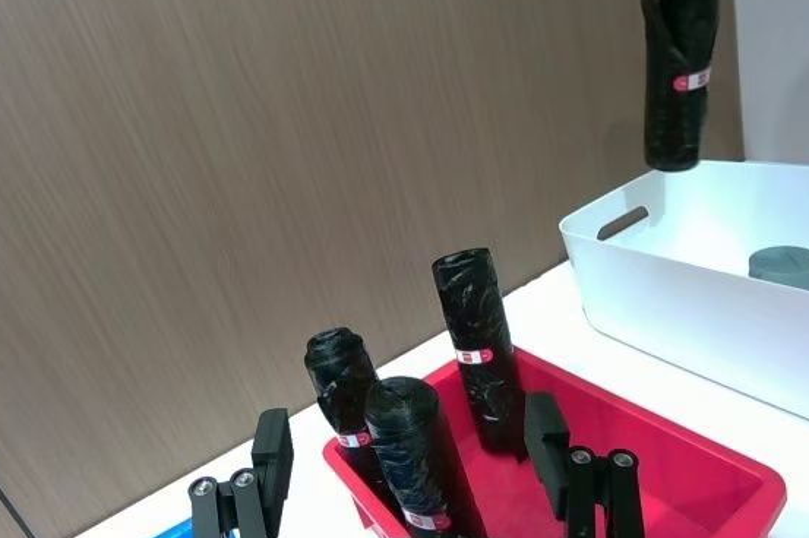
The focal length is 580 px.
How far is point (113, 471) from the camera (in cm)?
52.7
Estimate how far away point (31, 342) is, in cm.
47.8
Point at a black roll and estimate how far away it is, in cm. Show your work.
Position in the image: (413, 442)
Endpoints: (385, 476), (457, 450)
Span in pixels = sqrt((457 - 385)**2 + (476 - 450)**2) = 77 px
True span ~ 4.1 cm
Depth = focal length * true span / span in pixels = 580 * 4.1 / 77 = 30.9 cm
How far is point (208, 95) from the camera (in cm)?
50.9
